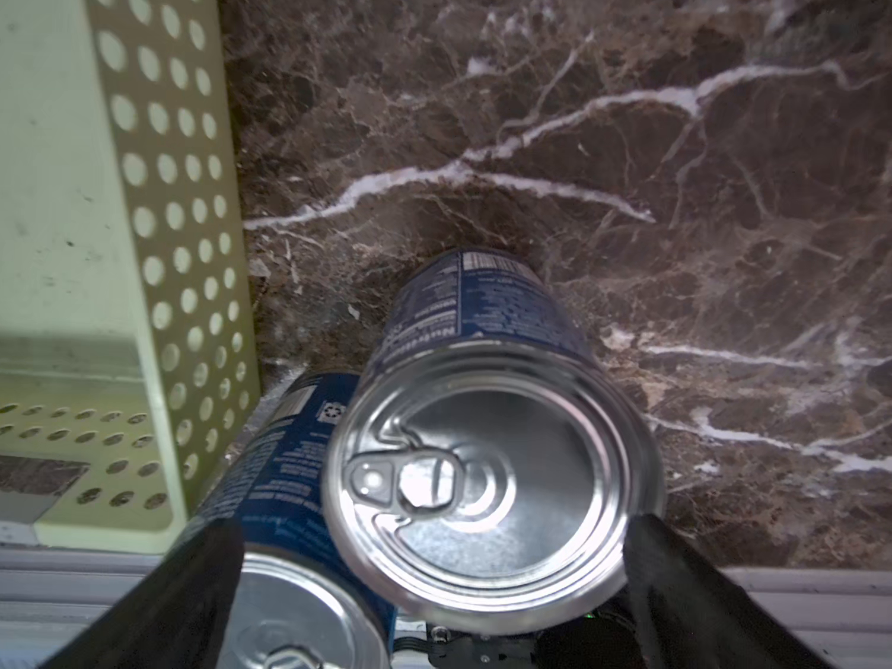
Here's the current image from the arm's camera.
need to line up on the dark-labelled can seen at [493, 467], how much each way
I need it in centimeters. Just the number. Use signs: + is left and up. (-1.5, 1.5)
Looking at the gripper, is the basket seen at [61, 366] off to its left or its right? left
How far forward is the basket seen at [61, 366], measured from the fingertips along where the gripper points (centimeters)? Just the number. 13.1
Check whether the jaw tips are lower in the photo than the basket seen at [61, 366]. yes
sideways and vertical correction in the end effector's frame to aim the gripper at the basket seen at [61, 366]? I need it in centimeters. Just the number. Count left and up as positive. (21.5, -4.1)
